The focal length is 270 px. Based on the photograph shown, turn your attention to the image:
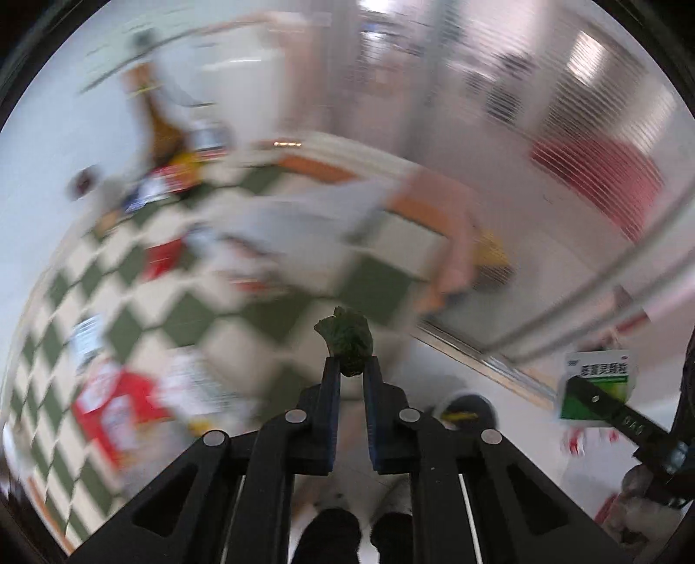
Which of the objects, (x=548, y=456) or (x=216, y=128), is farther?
(x=548, y=456)

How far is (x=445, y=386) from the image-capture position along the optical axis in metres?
1.011

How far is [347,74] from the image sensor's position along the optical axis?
43.3 centimetres

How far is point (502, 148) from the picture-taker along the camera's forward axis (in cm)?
37.8

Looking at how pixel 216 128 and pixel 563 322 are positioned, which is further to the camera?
pixel 563 322

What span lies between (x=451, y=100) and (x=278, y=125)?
1.031 ft

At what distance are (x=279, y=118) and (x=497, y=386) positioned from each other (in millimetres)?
1246

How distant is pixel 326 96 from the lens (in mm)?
502

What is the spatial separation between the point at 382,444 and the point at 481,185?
55.5 centimetres

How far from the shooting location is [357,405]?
0.696 feet

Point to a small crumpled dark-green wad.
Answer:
(348, 343)

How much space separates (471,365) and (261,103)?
3.845ft

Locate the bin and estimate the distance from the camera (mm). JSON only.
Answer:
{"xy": [467, 408], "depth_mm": 804}

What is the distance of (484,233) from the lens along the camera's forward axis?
1.855ft

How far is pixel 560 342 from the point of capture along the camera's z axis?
69.7 centimetres

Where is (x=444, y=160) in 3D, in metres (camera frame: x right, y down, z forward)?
(0.199, -0.282, 0.484)

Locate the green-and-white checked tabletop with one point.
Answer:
(183, 321)

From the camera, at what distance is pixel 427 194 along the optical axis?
0.402 m

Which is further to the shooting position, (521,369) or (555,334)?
(521,369)

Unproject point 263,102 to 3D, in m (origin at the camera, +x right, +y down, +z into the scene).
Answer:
(-0.135, -0.302, 0.322)
